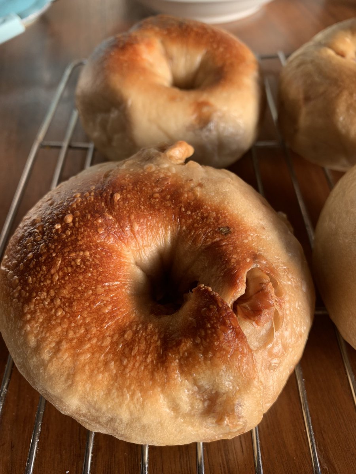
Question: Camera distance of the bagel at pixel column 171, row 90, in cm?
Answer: 31.0

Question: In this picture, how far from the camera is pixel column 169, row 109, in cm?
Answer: 30.4

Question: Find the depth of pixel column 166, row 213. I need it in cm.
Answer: 25.0

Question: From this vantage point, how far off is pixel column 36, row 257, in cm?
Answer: 23.8

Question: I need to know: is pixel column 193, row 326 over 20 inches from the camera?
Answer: no

